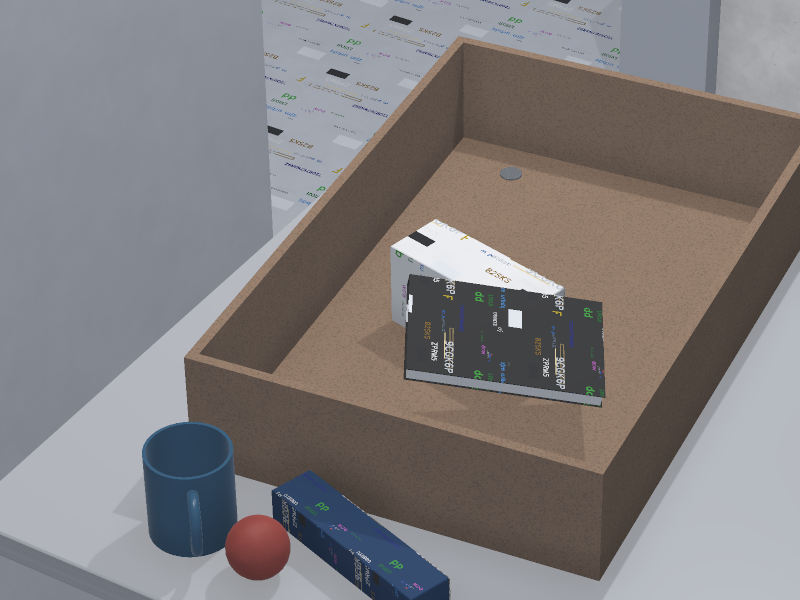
Comparing the mug at (189, 488) with the coin at (511, 173), the object at greater depth is the coin.
The depth of the book at (504, 341) is 9 feet.
Seen from the camera, the ball at (257, 547) lies at a depth of 8 feet.
Seen from the camera, the point at (327, 344) lies at a depth of 9 feet.
